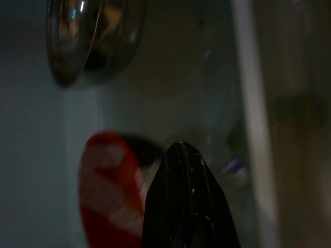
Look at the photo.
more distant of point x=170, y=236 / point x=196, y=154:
point x=196, y=154
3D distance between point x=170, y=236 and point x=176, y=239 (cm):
0.3
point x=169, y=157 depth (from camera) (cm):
9.0
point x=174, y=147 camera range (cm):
10.0
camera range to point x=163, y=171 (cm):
8.4
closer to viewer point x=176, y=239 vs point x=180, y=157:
point x=176, y=239
